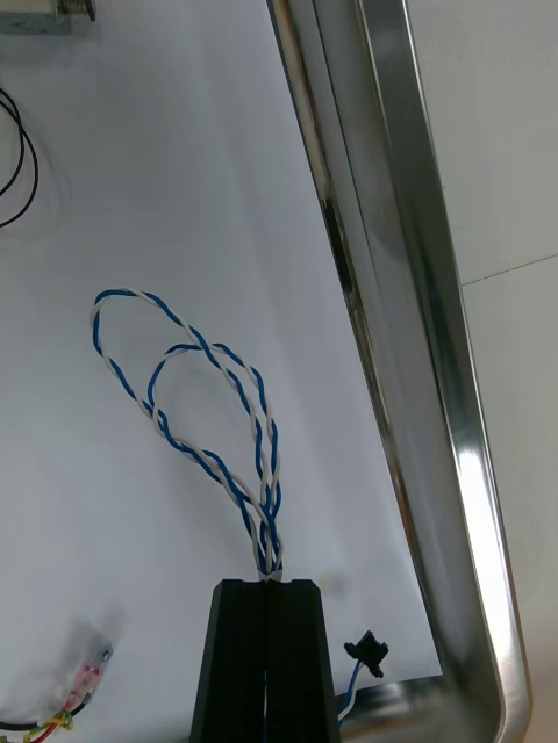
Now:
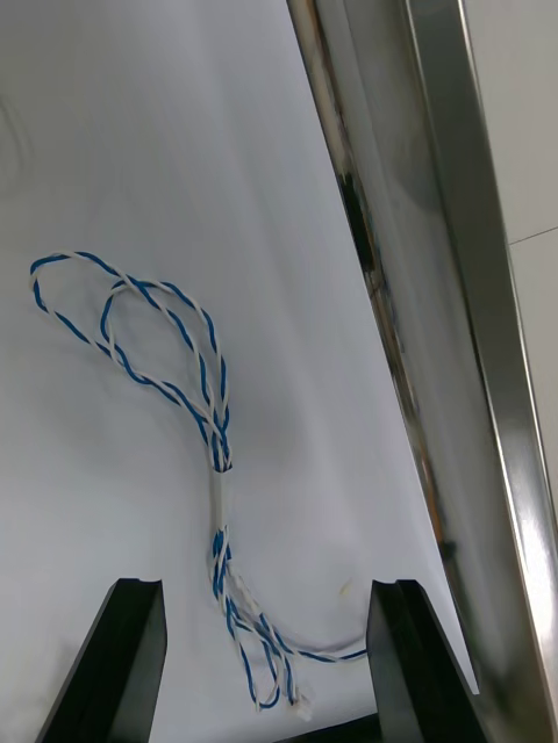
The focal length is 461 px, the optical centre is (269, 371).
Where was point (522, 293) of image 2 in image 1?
[481, 322]
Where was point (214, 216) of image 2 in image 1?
[221, 251]
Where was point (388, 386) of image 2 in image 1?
[366, 398]
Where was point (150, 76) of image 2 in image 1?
[171, 134]
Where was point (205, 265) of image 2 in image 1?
[211, 291]
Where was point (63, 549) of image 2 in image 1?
[78, 534]
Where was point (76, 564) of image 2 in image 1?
[88, 548]
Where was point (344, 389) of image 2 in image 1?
[327, 400]
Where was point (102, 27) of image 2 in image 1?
[134, 94]
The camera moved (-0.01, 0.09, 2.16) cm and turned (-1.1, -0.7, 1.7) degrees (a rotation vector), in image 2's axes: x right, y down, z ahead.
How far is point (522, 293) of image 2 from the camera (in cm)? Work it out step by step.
Match in image 1: (481, 322)
Lens distortion: small
Without the rotation = (481, 322) rotated by (1.1, 0.7, -1.7) degrees = (487, 306)
Shift in x = 487 - 522 = -35 px
Pixels from centre = 487 - 269 = 218 px
Depth = (focal length · move right - pixels from centre · move ahead) / shift = (461 · (-0.01) - 218 · 2.16) / (-35) = (-4.61 - 470.88) / (-35) = -475.49 / (-35) = 13.6 cm
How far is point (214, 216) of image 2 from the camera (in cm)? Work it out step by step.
Match in image 1: (221, 251)
Lens distortion: small
Without the rotation = (221, 251) rotated by (1.1, 0.7, -1.7) degrees = (223, 243)
Shift in y = 243 - 216 = 27 px
Pixels from centre = 243 - 371 = -128 px
Depth = (focal length · move down - pixels from centre · move ahead) / shift = (461 · 0.09 - (-128) · 2.16) / 27 = (41.49 - (-276.48)) / 27 = 317.97 / 27 = 11.8 cm
